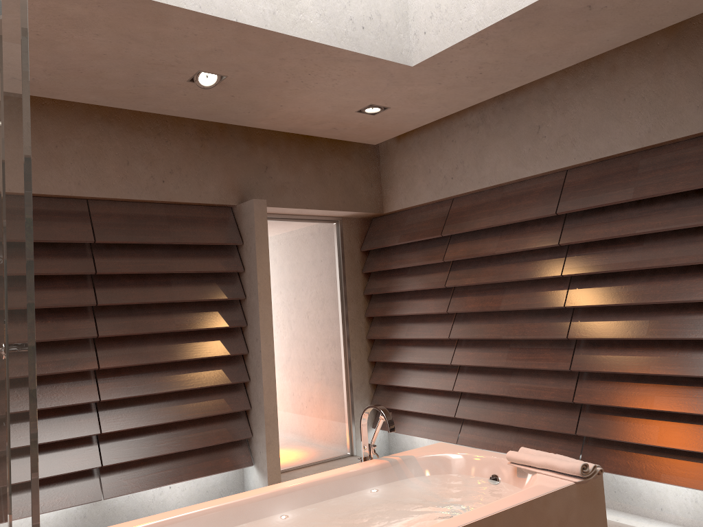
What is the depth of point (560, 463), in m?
2.469
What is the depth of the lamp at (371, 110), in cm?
398.0
